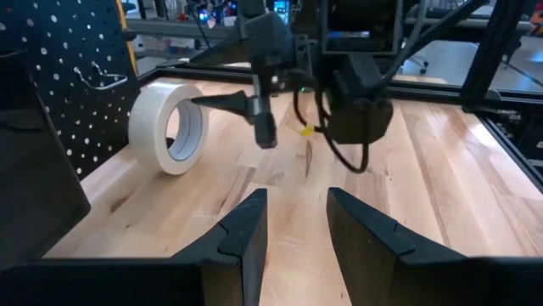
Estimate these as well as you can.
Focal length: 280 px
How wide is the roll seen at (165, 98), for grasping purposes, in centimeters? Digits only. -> 10.3
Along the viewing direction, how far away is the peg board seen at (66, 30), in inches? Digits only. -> 10.4
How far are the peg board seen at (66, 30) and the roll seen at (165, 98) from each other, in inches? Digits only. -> 4.2
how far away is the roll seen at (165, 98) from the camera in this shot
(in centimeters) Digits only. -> 31.0
